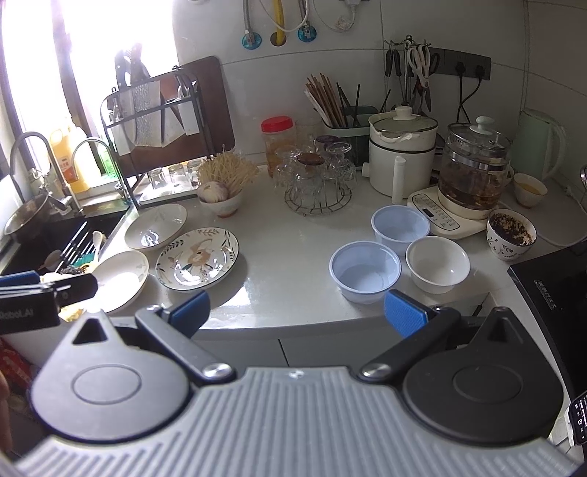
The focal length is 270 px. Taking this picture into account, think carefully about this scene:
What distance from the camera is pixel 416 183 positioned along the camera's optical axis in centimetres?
60.8

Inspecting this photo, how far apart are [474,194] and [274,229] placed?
1.452 feet

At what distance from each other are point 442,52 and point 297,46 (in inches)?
17.96

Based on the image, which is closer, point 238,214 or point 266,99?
point 238,214

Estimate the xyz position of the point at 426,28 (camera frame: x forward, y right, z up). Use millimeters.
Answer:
(595, 395, 610)

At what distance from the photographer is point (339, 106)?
715 millimetres

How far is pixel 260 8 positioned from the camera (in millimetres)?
567

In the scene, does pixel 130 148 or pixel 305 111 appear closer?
pixel 130 148

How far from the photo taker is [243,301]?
1.498ft

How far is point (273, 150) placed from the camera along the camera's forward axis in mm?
761

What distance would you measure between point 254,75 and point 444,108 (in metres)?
0.63

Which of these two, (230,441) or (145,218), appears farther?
(145,218)

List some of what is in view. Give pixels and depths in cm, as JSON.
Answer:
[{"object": "patterned cup", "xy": [511, 235], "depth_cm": 46.8}, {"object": "small white ceramic bowl", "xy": [437, 264], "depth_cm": 46.3}]

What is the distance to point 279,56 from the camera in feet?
2.19

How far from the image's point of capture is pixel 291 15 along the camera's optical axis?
580 millimetres

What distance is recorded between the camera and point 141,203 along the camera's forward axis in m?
0.76

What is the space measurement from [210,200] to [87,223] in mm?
615

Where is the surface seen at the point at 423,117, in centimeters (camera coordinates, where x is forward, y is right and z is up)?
(57.6, 30.9, 26.8)
